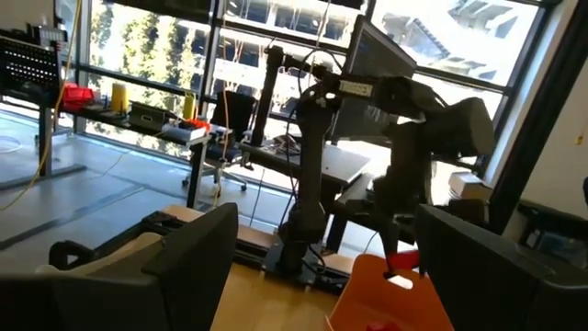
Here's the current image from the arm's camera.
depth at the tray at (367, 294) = 63.4 cm
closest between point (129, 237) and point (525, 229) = point (129, 237)
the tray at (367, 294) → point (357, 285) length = 3.0 cm
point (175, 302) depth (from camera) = 6.6 cm
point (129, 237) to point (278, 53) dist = 81.3 cm
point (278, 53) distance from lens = 112.7 cm
